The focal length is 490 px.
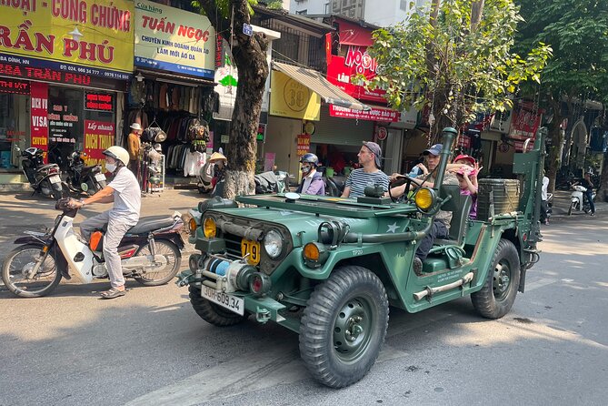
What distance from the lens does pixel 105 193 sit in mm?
5336

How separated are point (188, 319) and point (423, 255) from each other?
237cm

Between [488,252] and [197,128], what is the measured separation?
384 inches

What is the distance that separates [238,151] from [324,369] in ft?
18.3

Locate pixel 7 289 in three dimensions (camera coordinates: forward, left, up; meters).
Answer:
(5.45, 3.29, -0.96)

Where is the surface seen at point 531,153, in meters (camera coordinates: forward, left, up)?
(5.67, -2.63, 0.57)

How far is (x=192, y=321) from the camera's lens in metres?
4.79

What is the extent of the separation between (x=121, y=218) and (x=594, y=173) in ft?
98.4

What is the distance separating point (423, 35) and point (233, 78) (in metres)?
5.90

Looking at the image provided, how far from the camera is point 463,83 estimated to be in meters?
10.9

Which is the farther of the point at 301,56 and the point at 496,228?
the point at 301,56

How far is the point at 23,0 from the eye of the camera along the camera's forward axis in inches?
414

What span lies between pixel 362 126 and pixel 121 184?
15.2 meters

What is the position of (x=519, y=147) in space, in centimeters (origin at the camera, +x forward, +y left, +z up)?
(2502, -1100, 281)

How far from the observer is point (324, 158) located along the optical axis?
19.0 m

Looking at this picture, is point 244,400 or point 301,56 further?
point 301,56

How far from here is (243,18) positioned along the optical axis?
770cm

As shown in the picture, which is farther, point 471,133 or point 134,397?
point 471,133

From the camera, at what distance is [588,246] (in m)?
10.5

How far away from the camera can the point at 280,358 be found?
13.3 ft

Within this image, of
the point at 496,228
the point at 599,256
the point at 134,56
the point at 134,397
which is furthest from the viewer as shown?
the point at 134,56

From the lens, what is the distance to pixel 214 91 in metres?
13.8

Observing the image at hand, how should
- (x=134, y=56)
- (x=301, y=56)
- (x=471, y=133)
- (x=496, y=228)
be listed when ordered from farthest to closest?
(x=471, y=133) > (x=301, y=56) > (x=134, y=56) > (x=496, y=228)
